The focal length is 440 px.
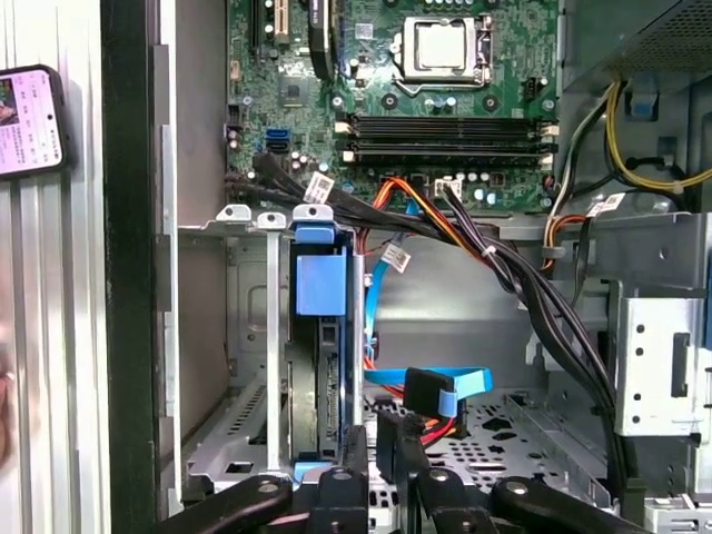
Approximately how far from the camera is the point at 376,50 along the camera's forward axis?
322 millimetres

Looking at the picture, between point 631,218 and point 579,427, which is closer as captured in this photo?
point 631,218

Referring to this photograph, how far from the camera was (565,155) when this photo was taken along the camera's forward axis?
33.3 cm

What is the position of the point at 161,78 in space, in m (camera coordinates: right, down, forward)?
(-0.078, -0.077, 0.174)

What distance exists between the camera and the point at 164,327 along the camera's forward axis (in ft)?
0.593

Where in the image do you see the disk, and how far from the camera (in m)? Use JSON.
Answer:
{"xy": [319, 368], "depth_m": 0.198}

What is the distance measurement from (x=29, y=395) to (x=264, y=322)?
0.667 ft

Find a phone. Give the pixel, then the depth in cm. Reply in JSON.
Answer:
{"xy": [28, 121], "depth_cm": 32.9}

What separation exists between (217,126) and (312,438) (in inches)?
8.65

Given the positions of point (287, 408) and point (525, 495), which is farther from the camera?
point (287, 408)

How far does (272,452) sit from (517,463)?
0.142 metres

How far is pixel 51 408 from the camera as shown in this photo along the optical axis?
0.355 metres

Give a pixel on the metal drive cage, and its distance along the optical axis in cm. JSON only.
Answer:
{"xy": [250, 335], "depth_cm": 34.7}

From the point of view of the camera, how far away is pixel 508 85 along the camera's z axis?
0.324 metres

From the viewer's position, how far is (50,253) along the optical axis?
348 millimetres

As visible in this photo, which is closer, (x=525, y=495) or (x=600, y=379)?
(x=525, y=495)

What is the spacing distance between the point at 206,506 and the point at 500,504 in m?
0.069

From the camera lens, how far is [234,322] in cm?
34.5

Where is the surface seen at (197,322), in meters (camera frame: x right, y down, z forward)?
(-0.099, 0.031, 0.274)

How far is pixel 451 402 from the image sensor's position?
0.448 feet
